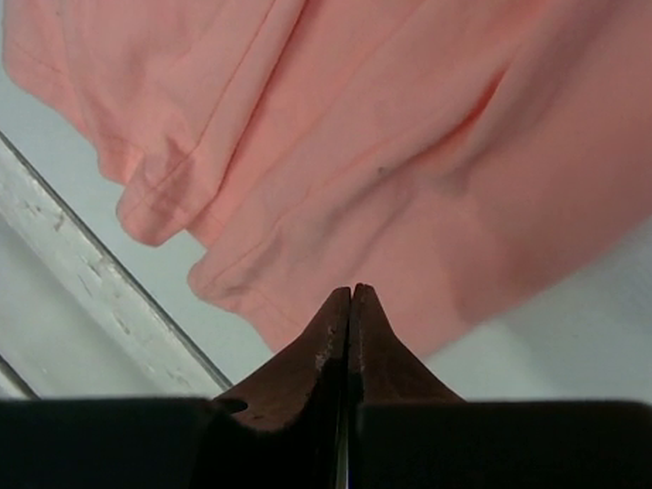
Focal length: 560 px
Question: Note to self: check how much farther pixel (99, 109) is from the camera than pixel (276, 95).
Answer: around 56 mm

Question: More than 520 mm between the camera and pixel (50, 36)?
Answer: no

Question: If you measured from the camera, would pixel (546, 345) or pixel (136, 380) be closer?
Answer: pixel (546, 345)

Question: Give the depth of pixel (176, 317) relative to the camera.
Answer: around 349 mm

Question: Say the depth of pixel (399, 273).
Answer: around 206 mm

